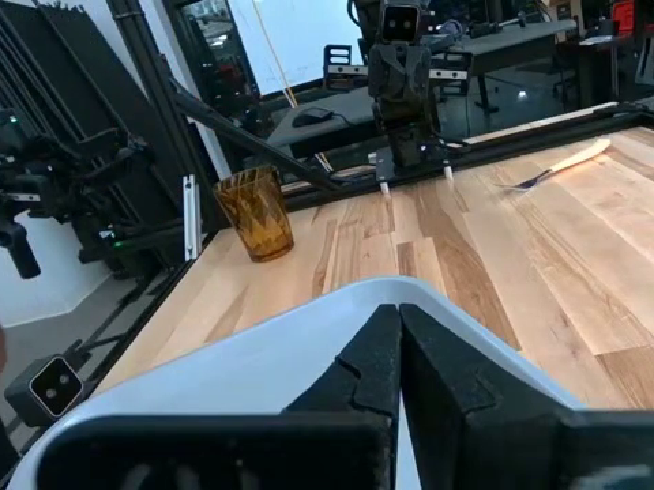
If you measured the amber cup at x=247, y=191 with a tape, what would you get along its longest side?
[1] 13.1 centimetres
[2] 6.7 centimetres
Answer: [1]
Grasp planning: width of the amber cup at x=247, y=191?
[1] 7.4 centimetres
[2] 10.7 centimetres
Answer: [1]
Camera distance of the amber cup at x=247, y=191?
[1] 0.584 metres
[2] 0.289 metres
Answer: [1]
